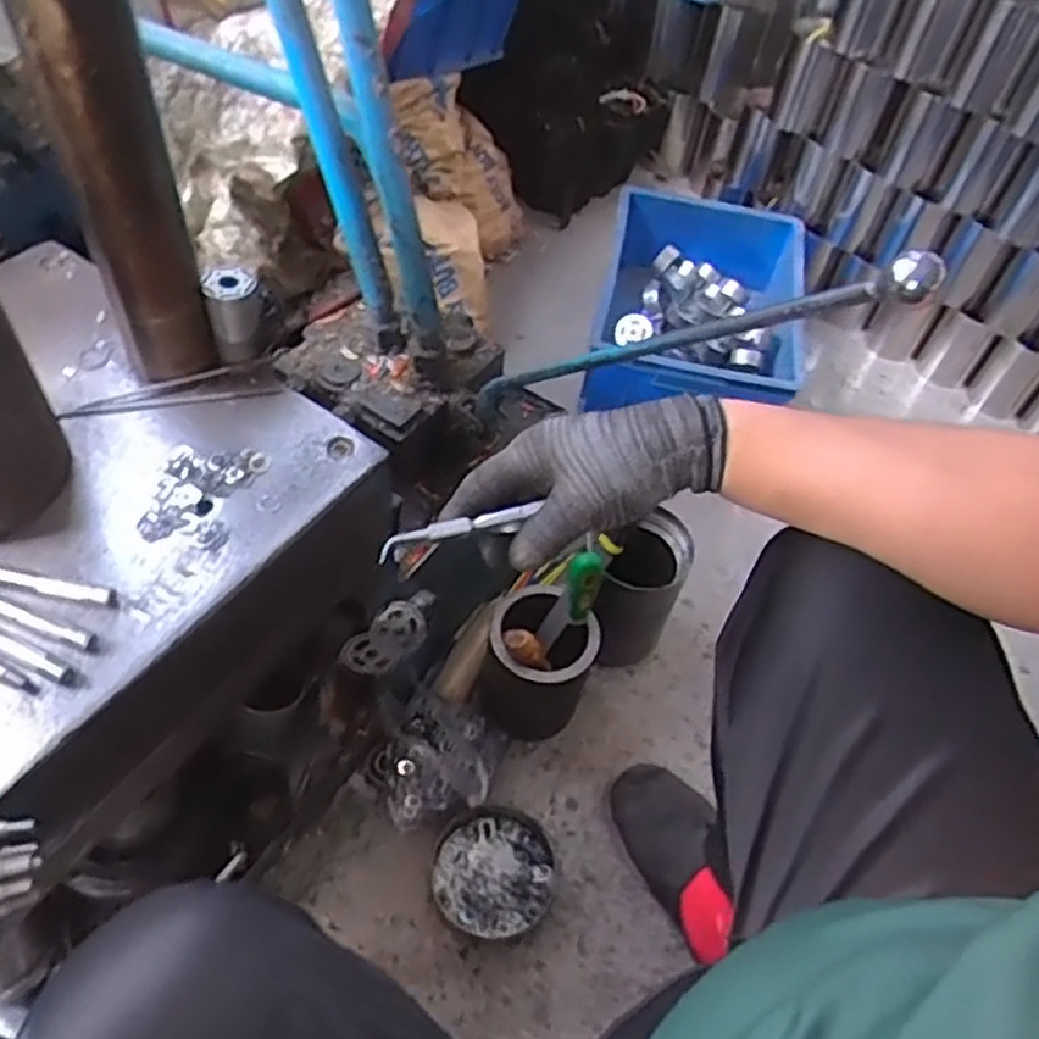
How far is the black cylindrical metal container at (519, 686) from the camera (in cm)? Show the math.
Edge pixels: (558, 589), (503, 731)
Actual size ≈ 16.6 cm
Size in the image = √((558 − 503)² + (731 − 589)²) = 152 px
Focal length ≈ 870 px
Depth = focal length × actual size / size in the image = 870 × 16.6 / 152 = 95.0 cm
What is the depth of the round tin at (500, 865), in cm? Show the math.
Edge pixels: (492, 806), (492, 941)
Actual size ≈ 13.7 cm
Size in the image = 941 − 806 = 135 px
Depth = focal length × actual size / size in the image = 870 × 13.7 / 135 = 88.3 cm
